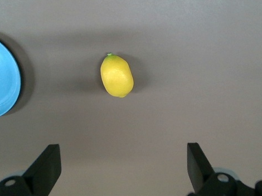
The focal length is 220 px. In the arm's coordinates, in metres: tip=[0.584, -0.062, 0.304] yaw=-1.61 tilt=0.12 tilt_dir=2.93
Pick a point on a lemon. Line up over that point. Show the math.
Lemon: at (116, 75)
Where the gripper would land: (134, 62)
Error right in the picture ≈ -0.034 m
Error up in the picture ≈ -0.015 m
Picture right, in the arm's axes = (cos(yaw), sin(yaw)) = (cos(-1.61), sin(-1.61)) = (-0.039, -0.999)
Picture up, in the arm's axes = (-sin(yaw), cos(yaw)) = (0.999, -0.039)
Move = error right * picture right + error up * picture up = -0.034 * (-0.039, -0.999) + (-0.015) * (0.999, -0.039) = (-0.014, 0.035) m
Target = tip + move = (0.584, -0.062) + (-0.014, 0.035) = (0.570, -0.027) m
Length of the move = sqrt((-0.014)^2 + 0.035^2) = 0.038 m
Lined up before moving (within 0.02 m)? 0.038 >= 0.02, so no
